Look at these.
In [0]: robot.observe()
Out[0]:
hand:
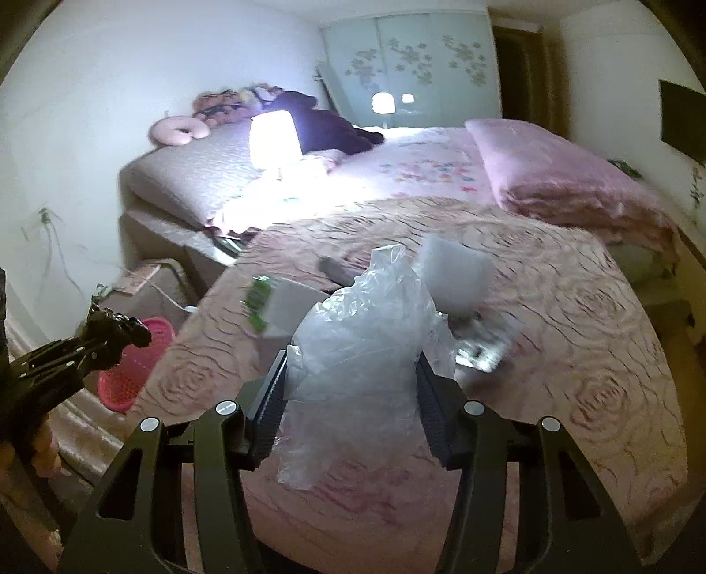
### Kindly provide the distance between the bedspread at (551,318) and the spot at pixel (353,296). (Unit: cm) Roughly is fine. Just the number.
24

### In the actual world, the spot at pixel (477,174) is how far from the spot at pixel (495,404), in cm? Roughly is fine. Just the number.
101

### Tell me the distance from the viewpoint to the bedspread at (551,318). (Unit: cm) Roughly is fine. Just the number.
23

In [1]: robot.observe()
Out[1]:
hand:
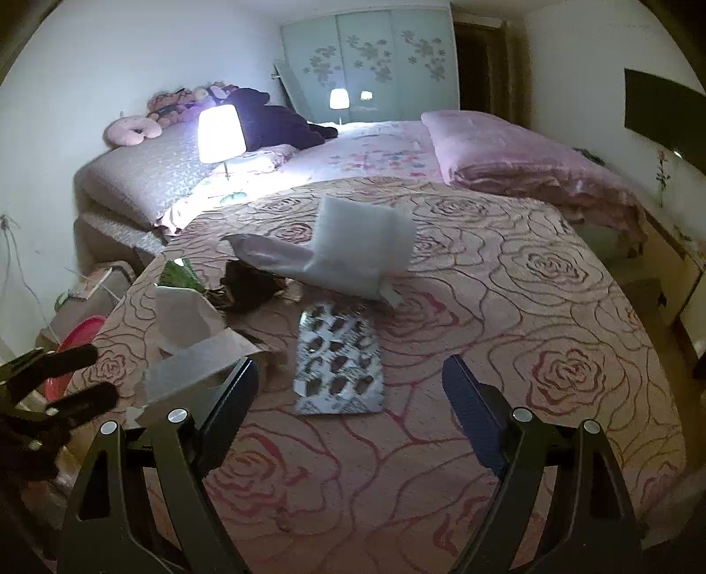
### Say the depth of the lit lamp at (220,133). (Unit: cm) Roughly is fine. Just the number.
70

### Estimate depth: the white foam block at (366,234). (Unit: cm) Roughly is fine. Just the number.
18

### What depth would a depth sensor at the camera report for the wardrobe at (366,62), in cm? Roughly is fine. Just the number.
255

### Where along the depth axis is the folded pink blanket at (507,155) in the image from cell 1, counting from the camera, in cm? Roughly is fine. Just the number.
65

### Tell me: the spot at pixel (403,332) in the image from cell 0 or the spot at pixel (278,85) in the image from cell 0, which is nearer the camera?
spot at pixel (403,332) in the image from cell 0

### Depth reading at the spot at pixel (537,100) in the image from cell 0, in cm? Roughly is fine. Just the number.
237

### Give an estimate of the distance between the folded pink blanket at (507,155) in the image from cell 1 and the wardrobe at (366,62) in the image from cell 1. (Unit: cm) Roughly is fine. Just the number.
315

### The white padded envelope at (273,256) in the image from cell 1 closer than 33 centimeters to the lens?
yes

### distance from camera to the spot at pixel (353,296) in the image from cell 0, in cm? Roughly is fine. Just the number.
12

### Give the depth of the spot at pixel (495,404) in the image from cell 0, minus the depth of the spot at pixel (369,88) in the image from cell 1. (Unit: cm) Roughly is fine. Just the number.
-261

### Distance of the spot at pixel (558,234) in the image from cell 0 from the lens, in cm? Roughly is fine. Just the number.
33

